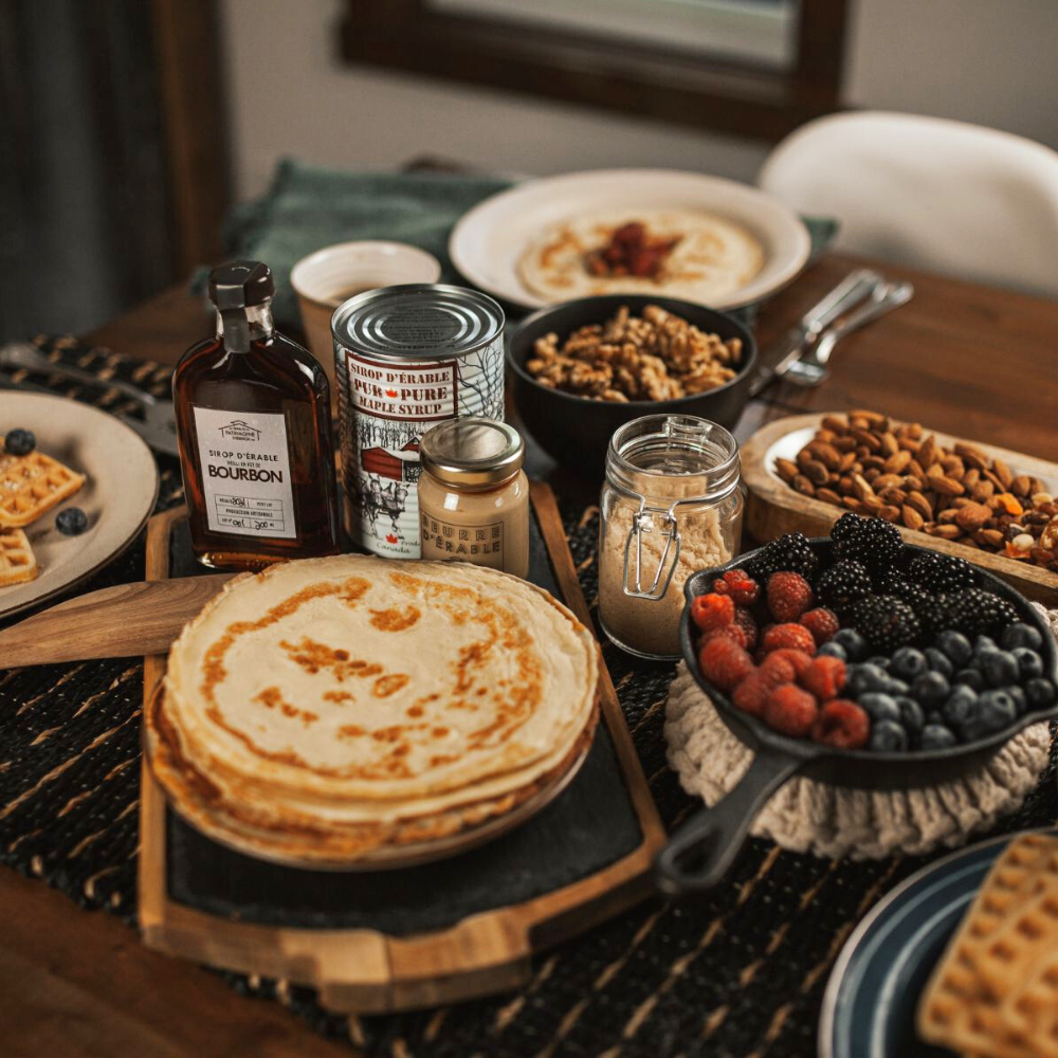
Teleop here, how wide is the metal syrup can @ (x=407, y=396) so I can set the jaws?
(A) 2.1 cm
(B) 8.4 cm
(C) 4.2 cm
B
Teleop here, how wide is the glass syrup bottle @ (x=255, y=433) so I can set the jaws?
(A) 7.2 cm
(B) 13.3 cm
A
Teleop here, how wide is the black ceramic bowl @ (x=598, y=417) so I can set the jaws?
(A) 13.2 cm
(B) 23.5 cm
A
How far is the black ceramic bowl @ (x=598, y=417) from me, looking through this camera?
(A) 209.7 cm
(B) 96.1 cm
B
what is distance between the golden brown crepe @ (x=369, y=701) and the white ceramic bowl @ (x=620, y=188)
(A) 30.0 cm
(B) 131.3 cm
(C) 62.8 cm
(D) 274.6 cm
C
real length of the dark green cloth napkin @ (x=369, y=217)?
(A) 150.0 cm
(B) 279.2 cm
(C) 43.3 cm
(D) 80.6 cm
C
